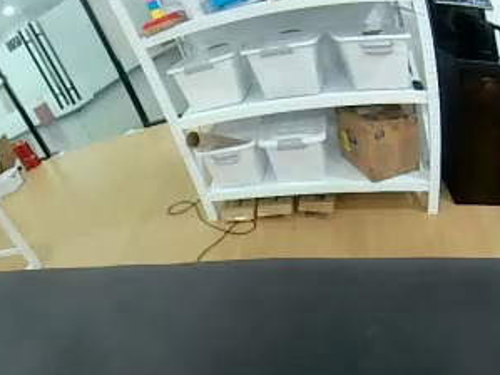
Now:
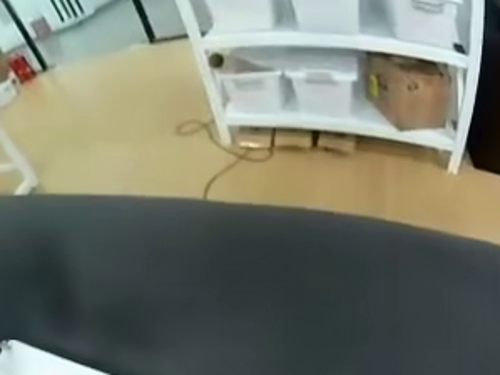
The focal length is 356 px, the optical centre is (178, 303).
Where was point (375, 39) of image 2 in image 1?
[336, 94]
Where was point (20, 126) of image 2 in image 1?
[26, 212]
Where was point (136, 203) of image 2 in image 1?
[86, 272]
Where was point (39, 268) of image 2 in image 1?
[8, 329]
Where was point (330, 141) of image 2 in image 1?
[310, 204]
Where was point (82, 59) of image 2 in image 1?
[82, 146]
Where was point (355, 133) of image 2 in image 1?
[332, 192]
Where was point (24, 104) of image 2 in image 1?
[28, 191]
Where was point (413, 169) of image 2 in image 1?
[394, 219]
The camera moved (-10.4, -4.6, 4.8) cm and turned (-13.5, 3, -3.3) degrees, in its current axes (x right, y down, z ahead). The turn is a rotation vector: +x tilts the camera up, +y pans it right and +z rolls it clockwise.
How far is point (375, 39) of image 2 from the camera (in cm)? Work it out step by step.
Match in image 1: (336, 94)
Lens distortion: too large to triangulate
Depth ≈ 83.3 cm
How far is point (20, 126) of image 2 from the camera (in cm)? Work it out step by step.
Match in image 1: (26, 212)
Lens distortion: too large to triangulate
Depth ≈ 239.0 cm
